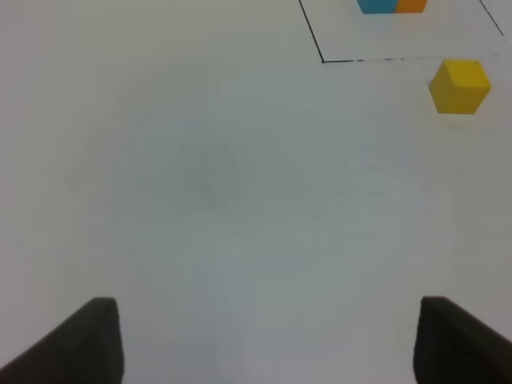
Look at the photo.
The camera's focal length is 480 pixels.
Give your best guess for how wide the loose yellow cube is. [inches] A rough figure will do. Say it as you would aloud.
Two inches
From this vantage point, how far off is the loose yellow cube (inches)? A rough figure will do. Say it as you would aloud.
Nineteen inches
